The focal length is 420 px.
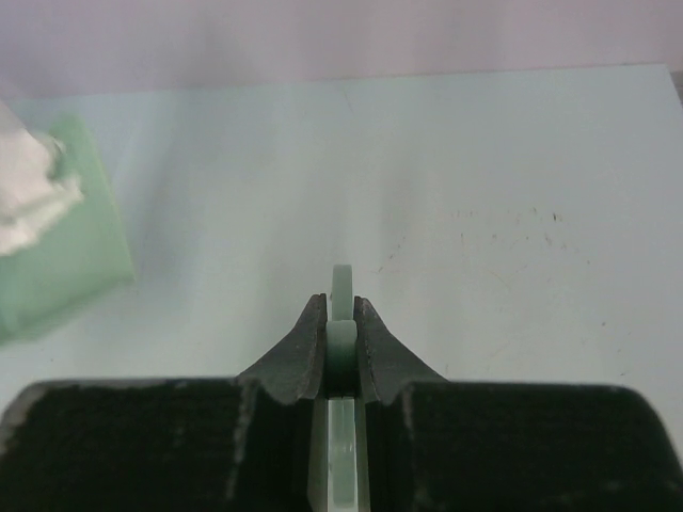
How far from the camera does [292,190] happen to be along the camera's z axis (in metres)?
0.53

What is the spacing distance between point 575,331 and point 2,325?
48.3cm

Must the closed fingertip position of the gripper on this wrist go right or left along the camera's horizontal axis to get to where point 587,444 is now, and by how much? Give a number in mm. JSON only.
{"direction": "right", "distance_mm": 20}

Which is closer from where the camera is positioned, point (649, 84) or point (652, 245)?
point (652, 245)

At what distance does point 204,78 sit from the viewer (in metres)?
0.62

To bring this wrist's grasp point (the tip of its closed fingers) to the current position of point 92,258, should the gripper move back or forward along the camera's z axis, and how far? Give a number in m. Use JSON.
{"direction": "forward", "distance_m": 0.130}

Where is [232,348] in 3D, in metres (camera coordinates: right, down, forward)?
(-0.123, 0.096, 0.448)

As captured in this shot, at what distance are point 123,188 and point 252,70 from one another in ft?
0.81

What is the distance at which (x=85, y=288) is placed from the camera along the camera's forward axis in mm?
280

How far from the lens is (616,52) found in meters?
0.53

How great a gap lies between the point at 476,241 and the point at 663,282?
18.7 centimetres

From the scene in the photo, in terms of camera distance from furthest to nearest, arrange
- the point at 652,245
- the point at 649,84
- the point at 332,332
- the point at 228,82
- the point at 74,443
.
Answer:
the point at 228,82
the point at 649,84
the point at 652,245
the point at 332,332
the point at 74,443

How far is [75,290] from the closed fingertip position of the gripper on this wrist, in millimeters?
230

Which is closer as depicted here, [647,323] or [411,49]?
[647,323]

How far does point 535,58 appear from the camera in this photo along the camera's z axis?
1.799 ft

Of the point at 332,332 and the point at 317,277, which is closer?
the point at 332,332

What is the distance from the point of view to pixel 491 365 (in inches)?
15.92

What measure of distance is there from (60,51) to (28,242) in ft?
1.46

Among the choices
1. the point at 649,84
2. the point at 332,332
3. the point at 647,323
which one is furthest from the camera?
the point at 649,84

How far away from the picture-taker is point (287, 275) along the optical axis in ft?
1.56

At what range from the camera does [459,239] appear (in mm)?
467

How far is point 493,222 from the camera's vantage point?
0.47m

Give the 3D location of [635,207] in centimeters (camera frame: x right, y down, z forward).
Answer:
(32.1, -5.7, 45.8)

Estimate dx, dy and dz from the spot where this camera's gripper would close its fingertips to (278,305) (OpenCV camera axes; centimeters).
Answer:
(-7.4, 3.5, 31.2)

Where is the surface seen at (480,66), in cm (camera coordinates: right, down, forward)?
(18.3, -26.3, 56.6)

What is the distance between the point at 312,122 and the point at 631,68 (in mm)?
429

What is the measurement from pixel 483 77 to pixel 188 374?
53.2 centimetres
